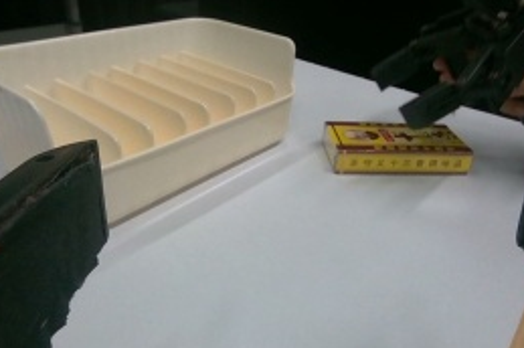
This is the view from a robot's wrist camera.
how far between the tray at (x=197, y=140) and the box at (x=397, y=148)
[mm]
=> 171 mm.
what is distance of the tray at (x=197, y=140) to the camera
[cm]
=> 31.4 cm.
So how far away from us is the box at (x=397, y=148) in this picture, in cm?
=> 37.4 cm.
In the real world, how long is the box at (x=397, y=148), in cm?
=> 12.5 cm.
